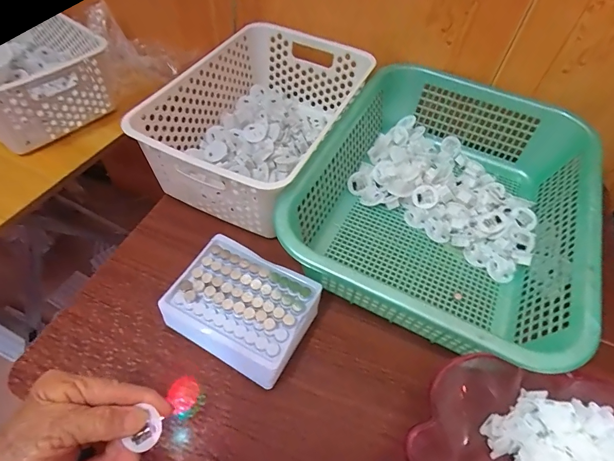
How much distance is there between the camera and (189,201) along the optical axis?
0.499 meters

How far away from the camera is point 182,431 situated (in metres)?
0.335

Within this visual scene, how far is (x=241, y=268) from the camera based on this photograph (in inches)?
15.19

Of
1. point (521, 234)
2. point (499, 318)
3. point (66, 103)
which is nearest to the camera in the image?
point (499, 318)

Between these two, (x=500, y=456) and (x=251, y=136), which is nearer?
(x=500, y=456)

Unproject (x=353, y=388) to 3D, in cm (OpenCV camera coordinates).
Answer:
(4.6, 15.6, 36.8)

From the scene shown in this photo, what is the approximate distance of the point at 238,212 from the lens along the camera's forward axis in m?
0.437

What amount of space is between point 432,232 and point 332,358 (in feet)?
0.678

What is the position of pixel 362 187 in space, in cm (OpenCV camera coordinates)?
(7.7, -5.9, 51.4)

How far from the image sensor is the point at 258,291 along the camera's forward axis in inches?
14.63

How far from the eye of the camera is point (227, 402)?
1.152 feet

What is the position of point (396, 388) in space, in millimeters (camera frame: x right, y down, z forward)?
(88, 155, 367)

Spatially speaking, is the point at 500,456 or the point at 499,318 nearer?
the point at 500,456

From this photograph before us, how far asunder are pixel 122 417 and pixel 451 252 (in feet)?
1.264

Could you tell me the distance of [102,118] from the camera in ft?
2.170

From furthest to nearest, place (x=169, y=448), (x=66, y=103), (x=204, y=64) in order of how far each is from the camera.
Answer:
(x=66, y=103)
(x=204, y=64)
(x=169, y=448)

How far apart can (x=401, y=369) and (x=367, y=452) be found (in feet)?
0.281

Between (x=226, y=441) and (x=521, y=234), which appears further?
(x=521, y=234)

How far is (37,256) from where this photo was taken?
101.0 cm

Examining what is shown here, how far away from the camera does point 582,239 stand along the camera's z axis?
0.381 meters

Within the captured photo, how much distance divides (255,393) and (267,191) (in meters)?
0.196

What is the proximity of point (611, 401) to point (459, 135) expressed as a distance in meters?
0.391

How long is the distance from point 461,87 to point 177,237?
45.0 cm
